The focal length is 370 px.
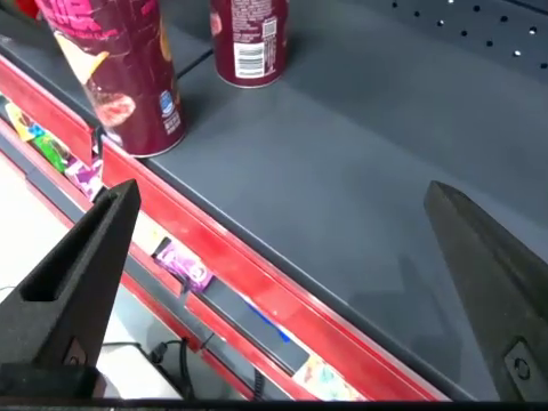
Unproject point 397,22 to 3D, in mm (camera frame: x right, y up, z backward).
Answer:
(126, 187, -391)

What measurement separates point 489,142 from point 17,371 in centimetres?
34.0

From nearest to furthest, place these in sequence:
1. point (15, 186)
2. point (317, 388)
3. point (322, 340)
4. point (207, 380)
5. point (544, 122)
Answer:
point (322, 340) < point (544, 122) < point (317, 388) < point (207, 380) < point (15, 186)

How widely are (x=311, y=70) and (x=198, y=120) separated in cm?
11.8

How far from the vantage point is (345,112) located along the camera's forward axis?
32.3cm

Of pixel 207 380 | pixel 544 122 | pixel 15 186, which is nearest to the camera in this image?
pixel 544 122

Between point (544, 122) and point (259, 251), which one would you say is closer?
point (259, 251)

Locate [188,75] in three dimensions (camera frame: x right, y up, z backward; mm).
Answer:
(-79, 119, -344)

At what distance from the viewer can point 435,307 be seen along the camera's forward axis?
238mm

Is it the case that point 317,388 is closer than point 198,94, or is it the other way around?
point 198,94

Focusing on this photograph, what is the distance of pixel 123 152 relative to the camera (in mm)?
289

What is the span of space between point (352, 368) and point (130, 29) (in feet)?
0.762

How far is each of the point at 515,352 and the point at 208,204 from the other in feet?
0.701

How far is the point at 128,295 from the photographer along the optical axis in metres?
1.060

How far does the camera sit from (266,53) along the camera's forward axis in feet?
1.002

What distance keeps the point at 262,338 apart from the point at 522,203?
44.8 cm

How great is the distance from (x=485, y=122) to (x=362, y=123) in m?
0.102

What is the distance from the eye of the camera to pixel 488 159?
11.89 inches

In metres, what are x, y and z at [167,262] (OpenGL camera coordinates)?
(-0.194, -0.104, -0.672)

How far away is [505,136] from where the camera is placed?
0.316m

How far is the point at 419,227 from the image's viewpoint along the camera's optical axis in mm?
267

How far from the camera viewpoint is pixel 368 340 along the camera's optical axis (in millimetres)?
225

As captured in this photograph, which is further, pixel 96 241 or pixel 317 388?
pixel 317 388
